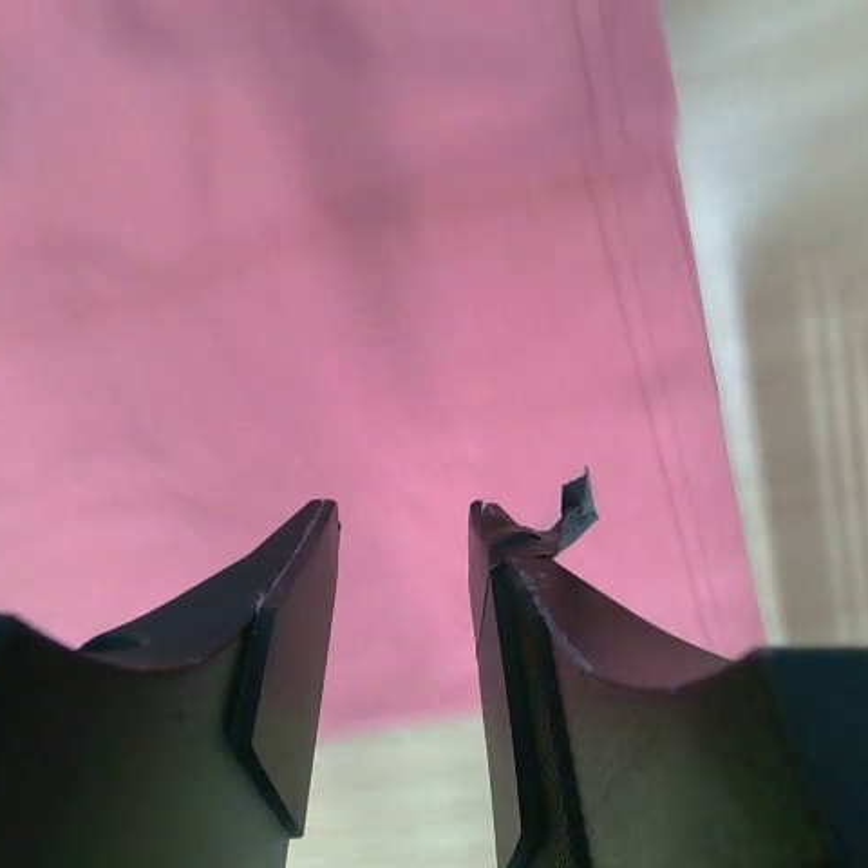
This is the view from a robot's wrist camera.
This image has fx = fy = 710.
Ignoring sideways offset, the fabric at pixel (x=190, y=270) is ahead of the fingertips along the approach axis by 10.1 cm.
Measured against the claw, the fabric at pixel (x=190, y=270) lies left.
